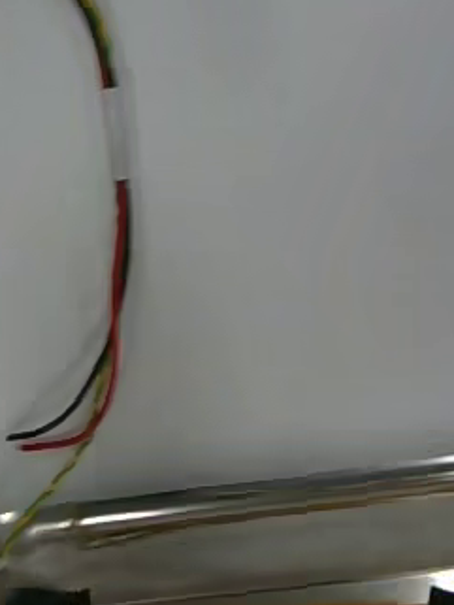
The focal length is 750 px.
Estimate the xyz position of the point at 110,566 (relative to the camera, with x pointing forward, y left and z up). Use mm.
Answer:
(225, 34, -77)

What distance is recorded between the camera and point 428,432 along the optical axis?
219 millimetres

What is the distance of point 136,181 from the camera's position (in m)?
0.200

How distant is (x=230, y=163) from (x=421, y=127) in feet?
0.166

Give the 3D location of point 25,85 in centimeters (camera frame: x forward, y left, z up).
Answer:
(19.3, 5.3, 5.7)

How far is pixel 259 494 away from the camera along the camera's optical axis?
0.229 m

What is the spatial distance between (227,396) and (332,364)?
3.2cm

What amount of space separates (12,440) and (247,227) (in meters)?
0.097

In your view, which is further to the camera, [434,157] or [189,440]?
[189,440]

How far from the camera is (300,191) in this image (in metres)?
0.197

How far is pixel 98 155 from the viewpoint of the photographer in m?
0.198

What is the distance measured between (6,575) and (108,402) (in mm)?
60

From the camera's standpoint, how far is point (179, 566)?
21.9 cm

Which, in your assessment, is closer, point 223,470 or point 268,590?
point 268,590

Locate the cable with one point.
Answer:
(115, 138)

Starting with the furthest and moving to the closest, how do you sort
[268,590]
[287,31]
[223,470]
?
[223,470] → [268,590] → [287,31]

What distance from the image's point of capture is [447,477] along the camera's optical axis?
0.220 meters

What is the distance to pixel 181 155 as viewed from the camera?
0.644 ft
